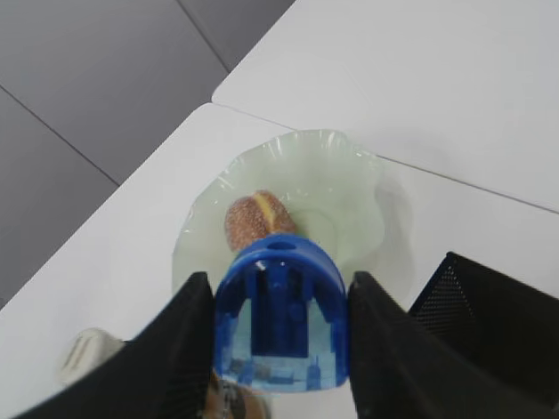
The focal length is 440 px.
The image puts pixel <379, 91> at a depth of 51.5 centimeters.
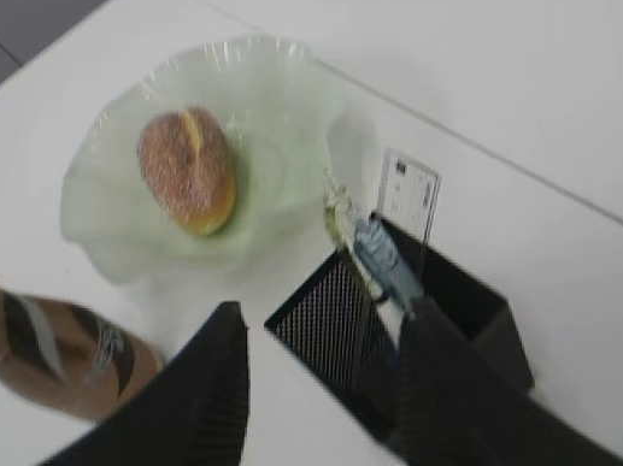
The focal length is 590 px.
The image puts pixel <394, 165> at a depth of 23.4 centimeters.
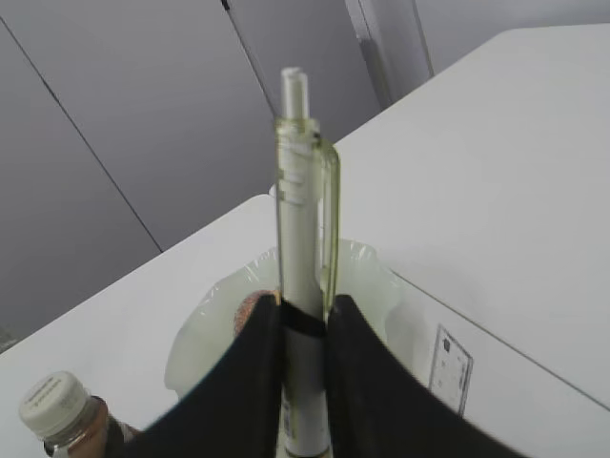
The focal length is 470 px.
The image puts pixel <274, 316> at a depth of 10.4 centimeters.
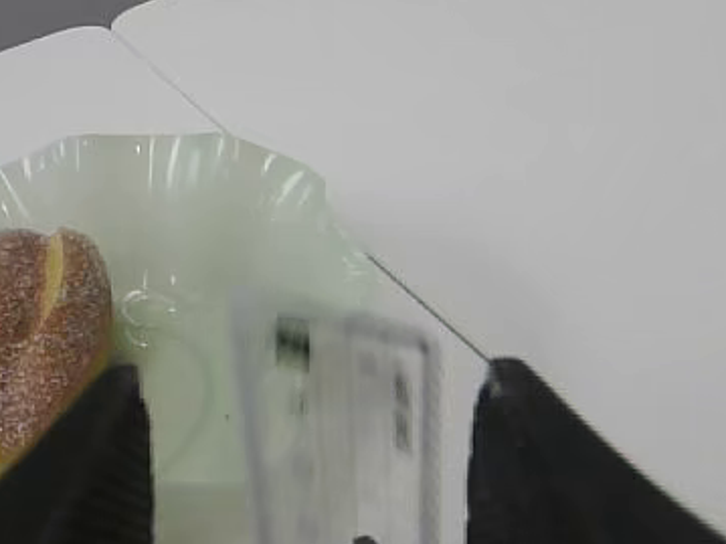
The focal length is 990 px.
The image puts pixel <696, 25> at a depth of 54.4 centimeters.
